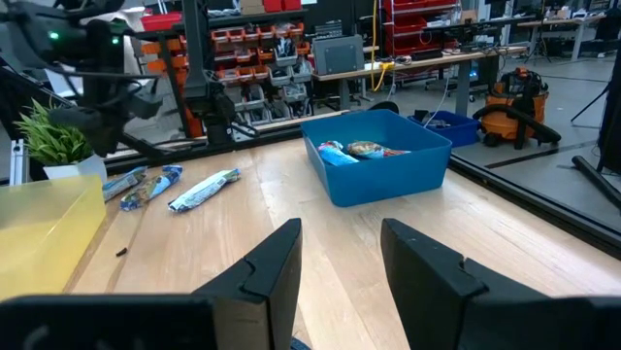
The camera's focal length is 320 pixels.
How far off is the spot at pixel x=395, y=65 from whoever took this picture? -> It's about 2.30 m away.
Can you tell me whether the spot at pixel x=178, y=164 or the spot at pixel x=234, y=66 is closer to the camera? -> Pretty sure it's the spot at pixel x=178, y=164.
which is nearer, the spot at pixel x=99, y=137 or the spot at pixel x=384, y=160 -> That would be the spot at pixel x=384, y=160.
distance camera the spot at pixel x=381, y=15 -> Roughly 3.50 m from the viewpoint.
